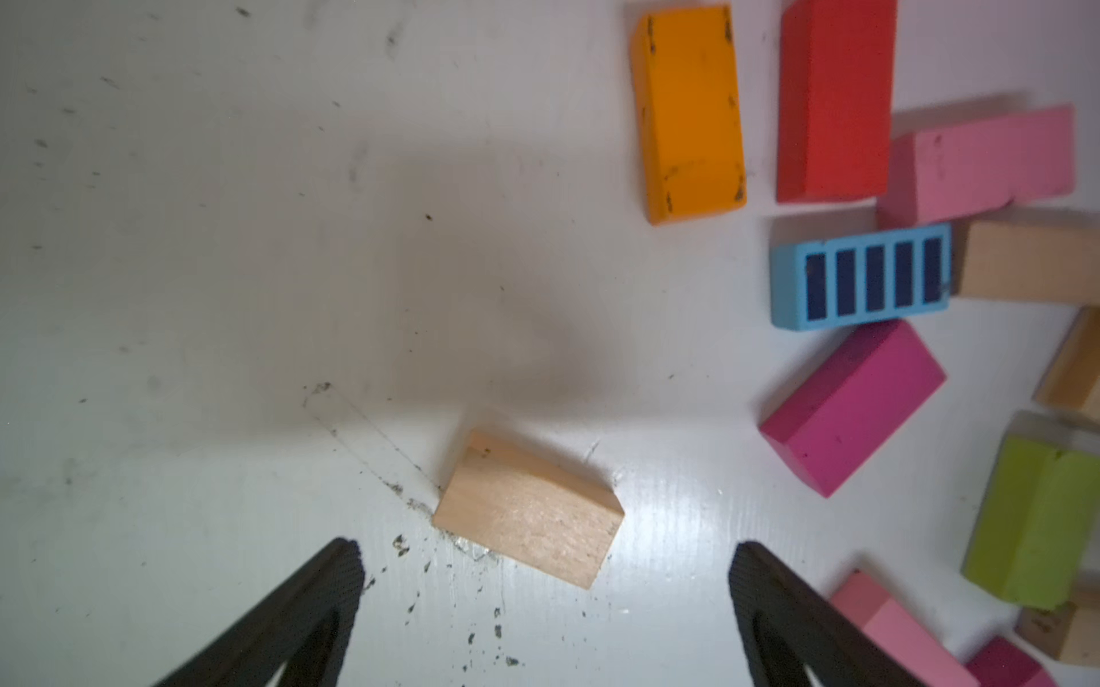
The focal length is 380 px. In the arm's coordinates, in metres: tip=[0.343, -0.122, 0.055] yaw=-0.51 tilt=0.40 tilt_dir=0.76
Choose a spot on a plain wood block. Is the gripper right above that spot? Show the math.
Plain wood block: pixel (527, 511)
Where the gripper would land: (537, 497)
Offset right in the image ≈ -0.003 m
Offset up in the image ≈ -0.005 m
Image right, in the arm's axes = (cos(yaw), sin(yaw)) = (cos(-0.51), sin(-0.51)) = (0.873, -0.488)
Image up, in the arm's axes = (-sin(yaw), cos(yaw)) = (0.488, 0.873)
Move = offset right × image right + offset up × image up = -0.003 × (0.873, -0.488) + (-0.005) × (0.488, 0.873) = (-0.005, -0.003) m
New position = tip + move = (0.343, -0.122) + (-0.005, -0.003) = (0.338, -0.125) m
Length of the move = √((-0.005)² + (-0.003)²) = 0.006 m
Lined up (within 0.02 m)? 0.006 < 0.02, so yes
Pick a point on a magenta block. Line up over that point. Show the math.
Magenta block: pixel (851, 410)
Where the gripper would land: (537, 497)
Offset right in the image ≈ 0.110 m
Offset up in the image ≈ 0.024 m
Image right, in the arm's axes = (cos(yaw), sin(yaw)) = (cos(-0.51), sin(-0.51)) = (0.873, -0.488)
Image up, in the arm's axes = (-sin(yaw), cos(yaw)) = (0.488, 0.873)
Move = offset right × image right + offset up × image up = 0.110 × (0.873, -0.488) + 0.024 × (0.488, 0.873) = (0.108, -0.033) m
New position = tip + move = (0.343, -0.122) + (0.108, -0.033) = (0.451, -0.155) m
Length of the move = √(0.108² + (-0.033)²) = 0.113 m
Lined up before moving (within 0.02 m)? 0.113 ≥ 0.02, so no
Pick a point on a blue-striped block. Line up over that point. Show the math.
Blue-striped block: pixel (860, 276)
Where the gripper would land: (537, 497)
Offset right in the image ≈ 0.110 m
Offset up in the image ≈ 0.067 m
Image right, in the arm's axes = (cos(yaw), sin(yaw)) = (cos(-0.51), sin(-0.51)) = (0.873, -0.488)
Image up, in the arm's axes = (-sin(yaw), cos(yaw)) = (0.488, 0.873)
Move = offset right × image right + offset up × image up = 0.110 × (0.873, -0.488) + 0.067 × (0.488, 0.873) = (0.129, 0.005) m
New position = tip + move = (0.343, -0.122) + (0.129, 0.005) = (0.472, -0.117) m
Length of the move = √(0.129² + 0.005²) = 0.129 m
Lined up before moving (within 0.02 m)? 0.129 ≥ 0.02, so no
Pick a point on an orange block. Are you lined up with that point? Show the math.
Orange block: pixel (691, 113)
Where the gripper would land: (537, 497)
Offset right in the image ≈ 0.048 m
Offset up in the image ≈ 0.114 m
Image right, in the arm's axes = (cos(yaw), sin(yaw)) = (cos(-0.51), sin(-0.51)) = (0.873, -0.488)
Image up, in the arm's axes = (-sin(yaw), cos(yaw)) = (0.488, 0.873)
Move = offset right × image right + offset up × image up = 0.048 × (0.873, -0.488) + 0.114 × (0.488, 0.873) = (0.098, 0.076) m
New position = tip + move = (0.343, -0.122) + (0.098, 0.076) = (0.441, -0.046) m
Length of the move = √(0.098² + 0.076²) = 0.124 m
Lined up (within 0.02 m)? 0.124 ≥ 0.02, so no
